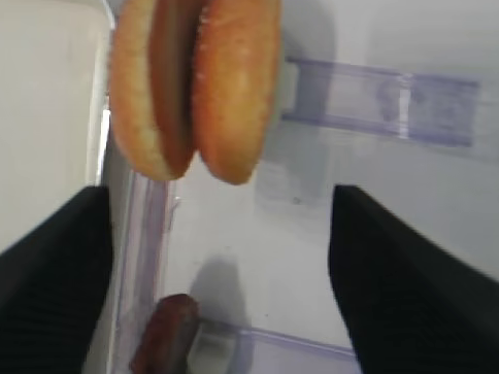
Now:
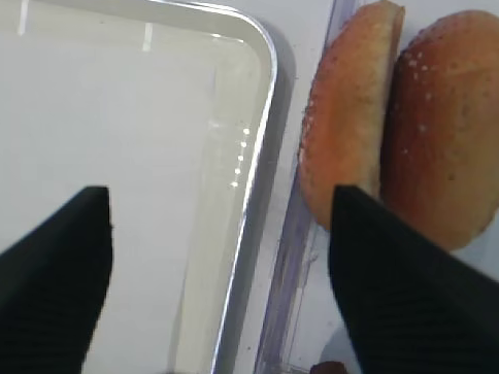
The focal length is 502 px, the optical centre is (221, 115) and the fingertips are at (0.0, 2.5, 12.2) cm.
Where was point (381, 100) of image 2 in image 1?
[148, 52]
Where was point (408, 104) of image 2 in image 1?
[195, 54]
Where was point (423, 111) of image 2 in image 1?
[199, 61]
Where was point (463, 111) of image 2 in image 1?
[224, 58]
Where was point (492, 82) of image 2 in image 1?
[245, 30]
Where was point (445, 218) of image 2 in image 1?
[224, 155]
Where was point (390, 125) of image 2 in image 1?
[189, 75]
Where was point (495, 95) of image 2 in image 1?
[248, 41]
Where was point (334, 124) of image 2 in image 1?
[115, 77]
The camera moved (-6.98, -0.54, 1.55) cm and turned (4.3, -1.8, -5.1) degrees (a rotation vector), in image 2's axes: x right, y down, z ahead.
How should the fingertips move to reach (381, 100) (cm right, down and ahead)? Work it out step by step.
Same point in image 1: (148, 52)
Lens distortion: small
With the camera's turn undone = (148, 52) rotated by (-4.3, 1.8, 5.1) degrees = (169, 85)
Shift in x = 169 − 381 = -212 px
Pixels from centre = 169 − 221 = -52 px
Depth = (focal length × move right − pixels from centre × move ahead) ÷ shift = (502 × (-6.98) − (-52) × 1.55) ÷ (-212) = (-3503.96 − (-80.6)) ÷ (-212) = -3423.36 ÷ (-212) = 16.1 cm
Right of the camera = (x − centre x) × depth ÷ focal length = (381 − 221) × 16.1 ÷ 502 = 5.1 cm
Down from the camera = (y − centre y) × depth ÷ focal length = (100 − 115) × 16.1 ÷ 502 = -0.5 cm
Offset = (right, down, depth) − fingertips = (5.1, -0.5, 16.1) − (0.0, 2.5, 12.2) = (5.1, -3.0, 3.9) cm
Is that point where the fingertips would close? no
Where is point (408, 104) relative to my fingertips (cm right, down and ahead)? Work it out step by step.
Same point in image 1: (195, 54)
Lens distortion: small
With the camera's turn undone = (195, 54) rotated by (-4.3, 1.8, 5.1) degrees = (215, 91)
Shift in x = 215 − 408 = -193 px
Pixels from centre = 215 − 221 = -6 px
Depth = (focal length × move right − pixels from centre × move ahead) ÷ shift = (502 × (-6.98) − (-6) × 1.55) ÷ (-193) = (-3503.96 − (-9.3)) ÷ (-193) = -3494.66 ÷ (-193) = 18.1 cm
Right of the camera = (x − centre x) × depth ÷ focal length = (408 − 221) × 18.1 ÷ 502 = 6.7 cm
Down from the camera = (y − centre y) × depth ÷ focal length = (104 − 115) × 18.1 ÷ 502 = -0.4 cm
Offset = (right, down, depth) − fingertips = (6.7, -0.4, 18.1) − (0.0, 2.5, 12.2) = (6.7, -2.9, 5.9) cm
Is that point where the fingertips would close? no
